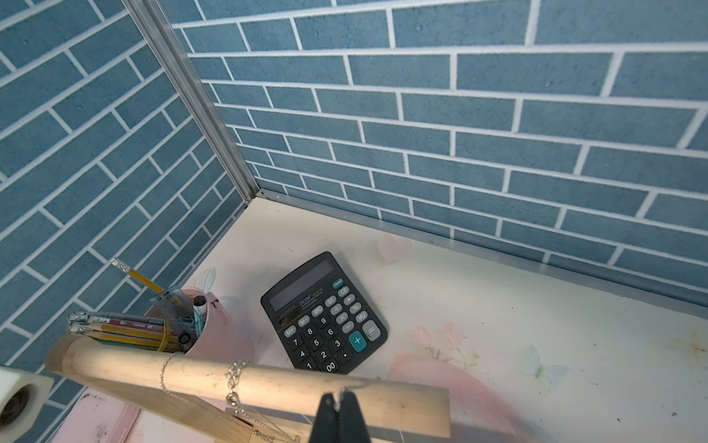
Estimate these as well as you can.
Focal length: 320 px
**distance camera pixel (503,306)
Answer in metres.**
0.418 m.

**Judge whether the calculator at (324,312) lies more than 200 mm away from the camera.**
Yes.

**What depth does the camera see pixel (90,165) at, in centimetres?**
43.7 cm.

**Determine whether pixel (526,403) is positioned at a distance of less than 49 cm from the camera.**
Yes.

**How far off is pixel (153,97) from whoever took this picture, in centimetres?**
49.4 cm.

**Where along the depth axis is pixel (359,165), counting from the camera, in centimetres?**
49.5 cm.

